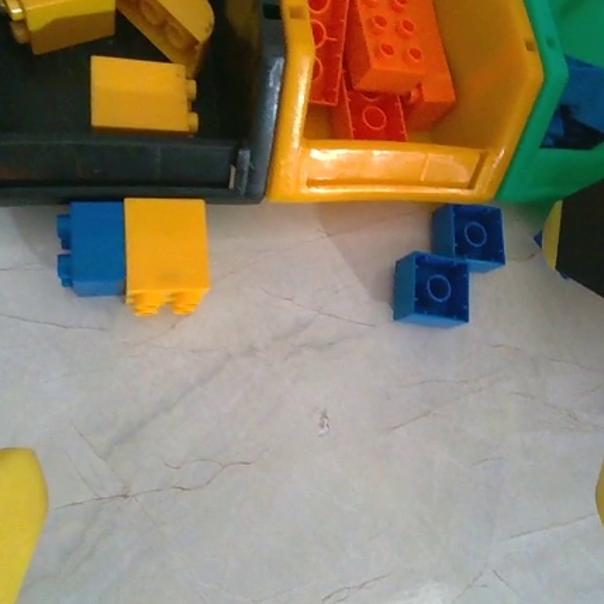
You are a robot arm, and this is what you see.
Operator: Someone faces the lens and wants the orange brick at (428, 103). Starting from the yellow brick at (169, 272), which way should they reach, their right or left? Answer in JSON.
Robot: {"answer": "left"}
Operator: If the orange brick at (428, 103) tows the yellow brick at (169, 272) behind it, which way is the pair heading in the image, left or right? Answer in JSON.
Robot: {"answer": "right"}
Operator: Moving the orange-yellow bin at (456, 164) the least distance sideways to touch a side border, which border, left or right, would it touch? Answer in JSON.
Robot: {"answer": "right"}
